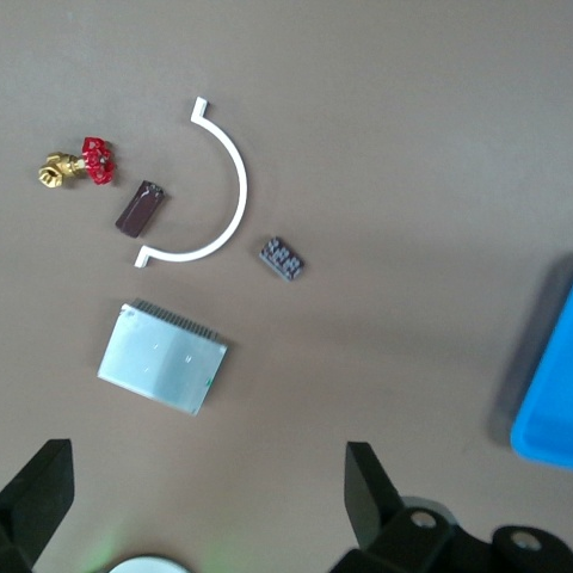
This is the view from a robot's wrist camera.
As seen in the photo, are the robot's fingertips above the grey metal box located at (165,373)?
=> No.
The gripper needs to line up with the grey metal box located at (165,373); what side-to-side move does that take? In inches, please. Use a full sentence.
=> To line the gripper up with the grey metal box located at (165,373), it needs to move 3.0 inches to the left.
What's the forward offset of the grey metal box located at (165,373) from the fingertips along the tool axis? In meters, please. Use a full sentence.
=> The axial distance from the jaws to the grey metal box located at (165,373) is 0.384 meters.
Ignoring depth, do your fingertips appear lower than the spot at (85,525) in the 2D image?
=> No.
